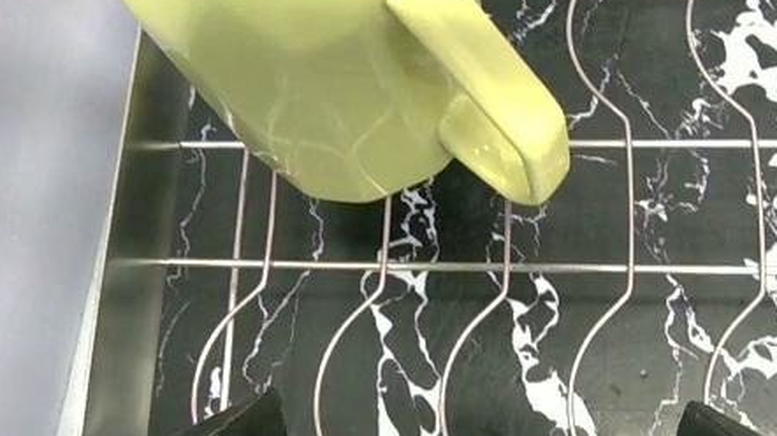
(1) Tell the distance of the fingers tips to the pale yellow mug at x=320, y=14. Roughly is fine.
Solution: 8 cm.
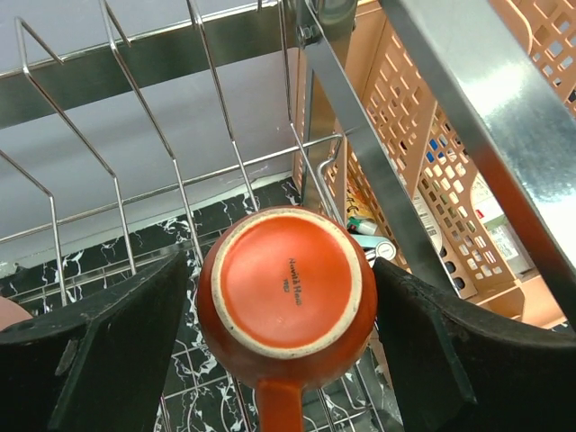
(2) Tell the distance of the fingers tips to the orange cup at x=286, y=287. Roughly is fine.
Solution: 5 cm.
